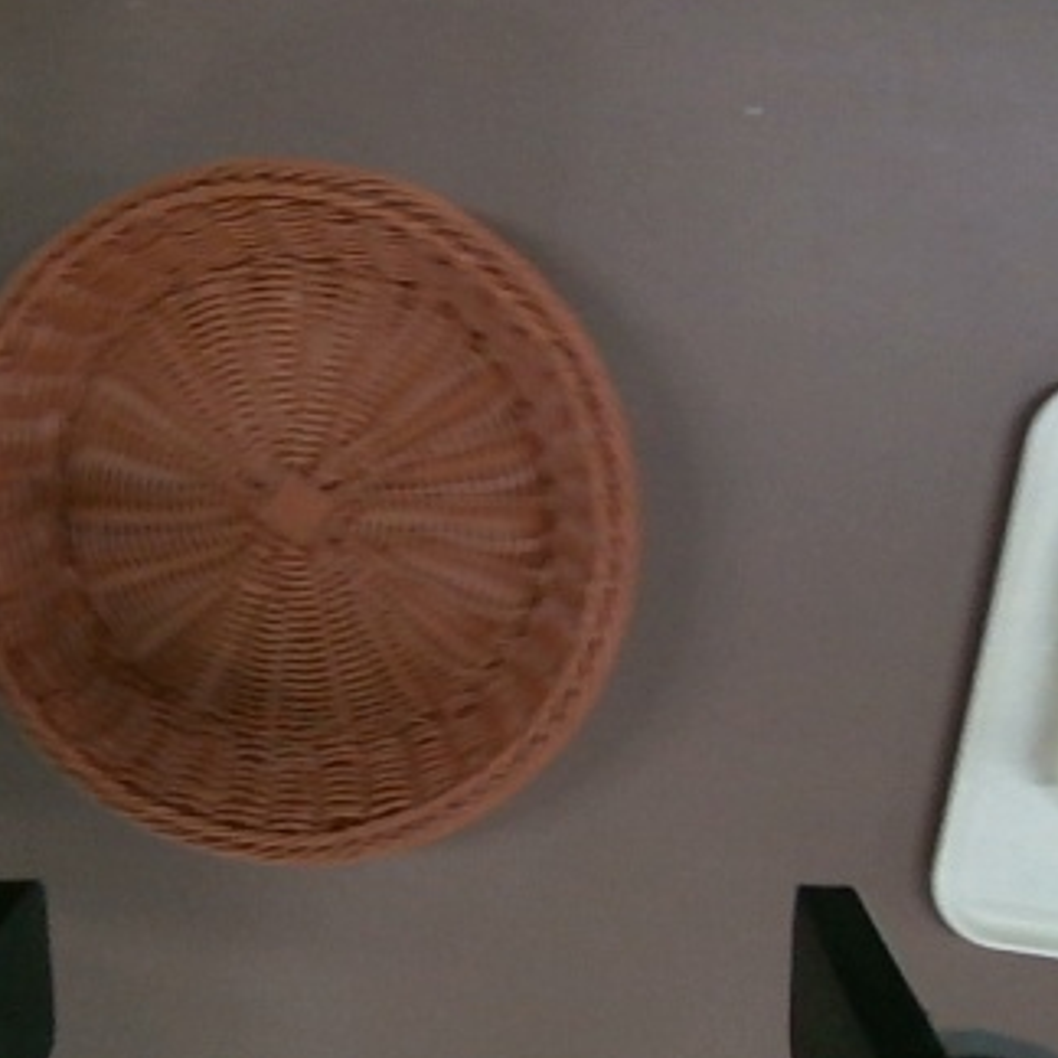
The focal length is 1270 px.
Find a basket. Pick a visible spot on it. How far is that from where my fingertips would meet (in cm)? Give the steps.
Where the fingertips would meet: at (430, 902), depth ≈ 16.3 cm
Basket: at (288, 511), depth ≈ 56.2 cm
Ahead = object depth - fingertip depth = 56.2 - 16.3 = 39.9 cm
Right of the fingertips ≈ -9.2 cm
Down from the fingertips ≈ -4.6 cm
Distance = √(ahead² + right² + down²) = √(39.9² + (-9.2)² + (-4.6)²) = 41.2 cm
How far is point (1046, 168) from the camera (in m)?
0.528
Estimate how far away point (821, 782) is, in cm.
57.5
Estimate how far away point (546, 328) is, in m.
0.499
